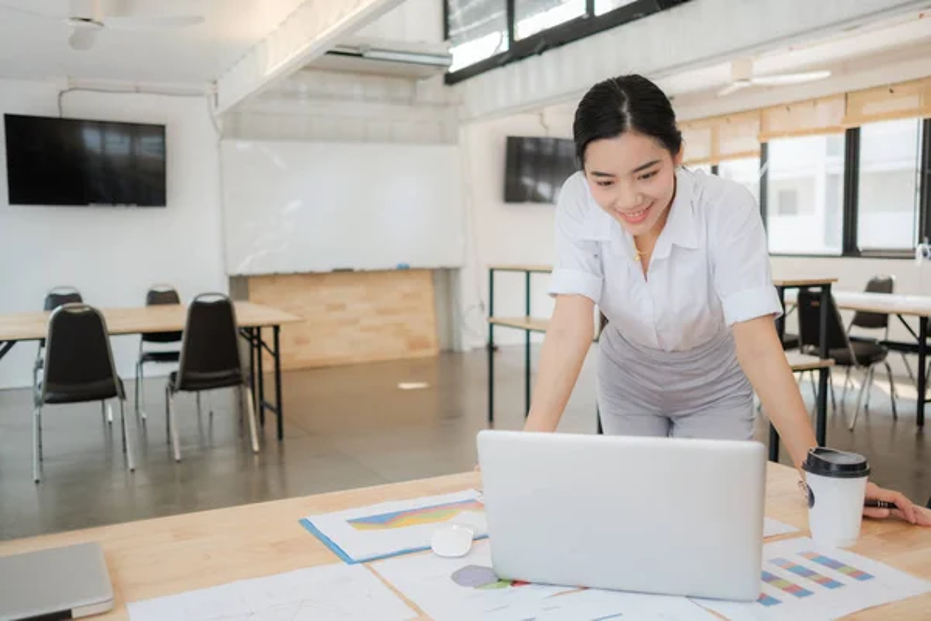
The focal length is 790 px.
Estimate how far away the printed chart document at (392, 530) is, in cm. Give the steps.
Endpoints: (303, 527), (481, 495)
True span ≈ 29.1 cm
Span in the image = √((481 − 303)² + (527 − 495)²) = 181 px
Distance from the camera = focal length × true span / span in the image = 790 × 29.1 / 181 = 127.0 cm
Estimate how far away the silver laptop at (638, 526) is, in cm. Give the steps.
Endpoints: (484, 509), (764, 522)
True span ≈ 34.4 cm
Span in the image = √((764 − 484)² + (522 − 509)²) = 280 px
Distance from the camera = focal length × true span / span in the image = 790 × 34.4 / 280 = 97.1 cm
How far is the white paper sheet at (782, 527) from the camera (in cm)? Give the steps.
Endpoints: (763, 527), (799, 530)
True span ≈ 5.6 cm
Span in the image = √((799 − 763)² + (530 − 527)²) = 36 px
Distance from the camera = focal length × true span / span in the image = 790 × 5.6 / 36 = 122.9 cm
